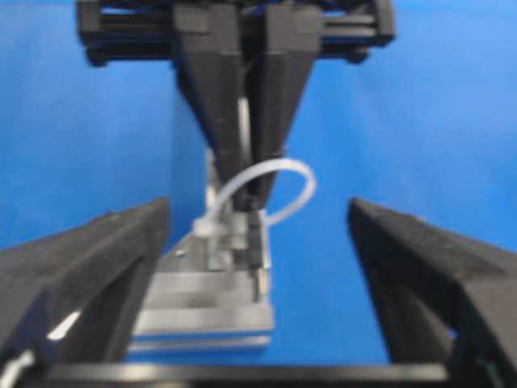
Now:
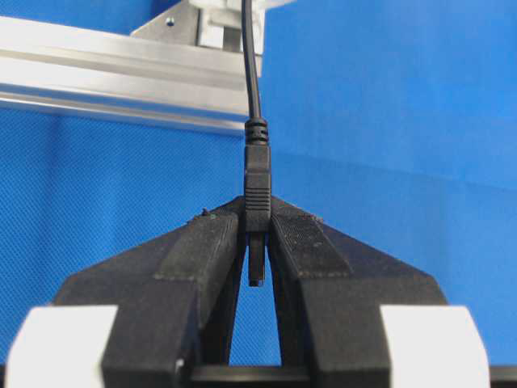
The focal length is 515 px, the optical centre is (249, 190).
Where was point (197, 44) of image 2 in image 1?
[207, 269]
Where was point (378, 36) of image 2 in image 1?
hidden
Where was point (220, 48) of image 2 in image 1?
[231, 269]
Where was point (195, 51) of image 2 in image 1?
[207, 276]
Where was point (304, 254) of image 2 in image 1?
on the gripper
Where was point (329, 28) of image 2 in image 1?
[332, 229]
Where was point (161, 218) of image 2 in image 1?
out of view
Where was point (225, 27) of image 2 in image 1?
[233, 249]
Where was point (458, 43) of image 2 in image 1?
[460, 219]
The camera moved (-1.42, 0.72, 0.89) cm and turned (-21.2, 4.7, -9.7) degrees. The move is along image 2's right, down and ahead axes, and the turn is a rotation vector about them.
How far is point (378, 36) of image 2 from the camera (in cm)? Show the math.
Same point in image 1: hidden, so can't triangulate
Estimated depth ≈ 27.9 cm
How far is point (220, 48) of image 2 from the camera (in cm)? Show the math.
Same point in image 1: (231, 269)
Lens distortion: small
With the camera's turn undone = (231, 269) rotated by (21.2, -4.7, 9.7) degrees = (191, 69)
Shift in x = 191 - 220 = -29 px
Pixels from centre = 191 - 249 = -58 px
Depth = (focal length × move right - pixels from centre × move ahead) / shift = (515 × (-1.42) - (-58) × 0.89) / (-29) = (-731.3 - (-51.62)) / (-29) = -679.68 / (-29) = 23.4 cm
